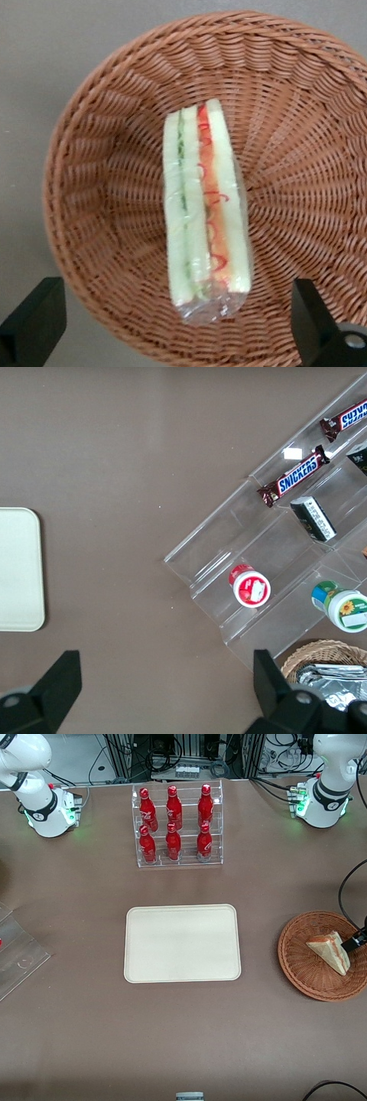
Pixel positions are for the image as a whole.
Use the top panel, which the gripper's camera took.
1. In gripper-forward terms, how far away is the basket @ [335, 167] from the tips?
That'd be 6.5 inches.
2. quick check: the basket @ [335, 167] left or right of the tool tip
Right.
